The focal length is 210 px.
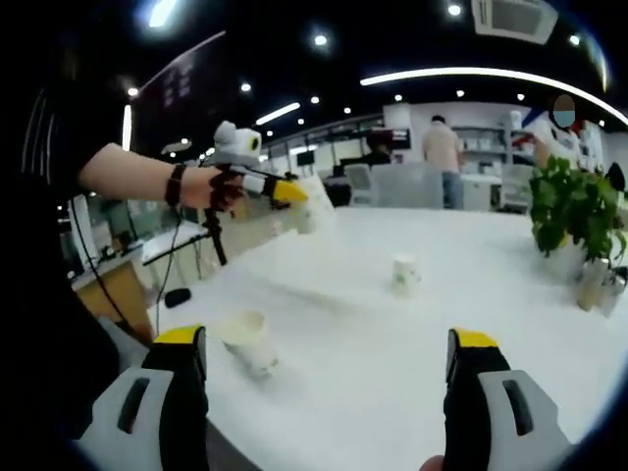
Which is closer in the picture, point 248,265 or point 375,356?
point 375,356

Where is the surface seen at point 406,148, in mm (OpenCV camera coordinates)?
(1247, -1380, 2795)

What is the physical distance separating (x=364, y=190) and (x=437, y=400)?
2.17 metres

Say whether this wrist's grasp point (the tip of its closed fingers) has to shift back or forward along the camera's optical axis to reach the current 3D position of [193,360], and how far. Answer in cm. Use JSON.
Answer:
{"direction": "back", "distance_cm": 6.3}

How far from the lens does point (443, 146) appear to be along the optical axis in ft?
6.38

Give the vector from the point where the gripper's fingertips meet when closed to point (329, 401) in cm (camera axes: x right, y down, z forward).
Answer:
(-0.6, 16.1, 8.8)

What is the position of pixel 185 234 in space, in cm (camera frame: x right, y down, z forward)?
(-51.0, -1.9, 64.3)

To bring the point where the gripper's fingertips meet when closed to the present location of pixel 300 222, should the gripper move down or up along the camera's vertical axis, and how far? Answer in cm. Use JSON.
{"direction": "up", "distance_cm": 8.1}

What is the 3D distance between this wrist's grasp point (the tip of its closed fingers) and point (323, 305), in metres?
0.32

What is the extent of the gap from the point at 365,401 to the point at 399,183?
45.06 inches

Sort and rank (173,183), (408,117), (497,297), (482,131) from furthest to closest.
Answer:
(408,117), (482,131), (497,297), (173,183)

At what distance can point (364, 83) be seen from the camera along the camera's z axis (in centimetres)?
294.8

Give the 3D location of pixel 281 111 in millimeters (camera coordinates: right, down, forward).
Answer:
(-1000, -2921, 4048)

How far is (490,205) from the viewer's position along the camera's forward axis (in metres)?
2.04

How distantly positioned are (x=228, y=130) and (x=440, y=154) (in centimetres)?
239.8

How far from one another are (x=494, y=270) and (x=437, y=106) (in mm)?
5152

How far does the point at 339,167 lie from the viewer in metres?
4.92

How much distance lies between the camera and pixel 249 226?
461.1 cm

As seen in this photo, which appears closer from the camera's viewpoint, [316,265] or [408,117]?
[316,265]

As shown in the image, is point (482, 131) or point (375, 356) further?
point (482, 131)

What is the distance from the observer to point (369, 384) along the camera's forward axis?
0.766 ft

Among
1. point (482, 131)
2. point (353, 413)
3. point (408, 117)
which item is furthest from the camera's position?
point (408, 117)

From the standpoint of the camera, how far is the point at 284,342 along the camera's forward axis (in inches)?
13.22

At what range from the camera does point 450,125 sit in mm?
3672

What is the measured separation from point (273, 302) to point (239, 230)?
432.7cm

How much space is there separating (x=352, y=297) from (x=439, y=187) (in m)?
0.90

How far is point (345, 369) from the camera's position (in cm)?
26.6
